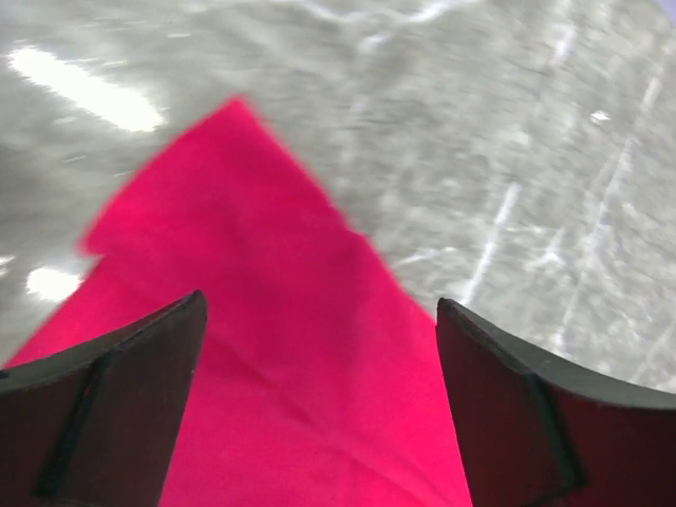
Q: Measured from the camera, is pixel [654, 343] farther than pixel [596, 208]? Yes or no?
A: yes
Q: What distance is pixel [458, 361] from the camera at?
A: 12.1 centimetres
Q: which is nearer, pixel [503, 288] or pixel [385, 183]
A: pixel [385, 183]
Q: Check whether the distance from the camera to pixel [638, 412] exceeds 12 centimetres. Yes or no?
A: no
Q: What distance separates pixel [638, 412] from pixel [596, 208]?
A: 32.6 centimetres
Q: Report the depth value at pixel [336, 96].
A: 22.7 centimetres
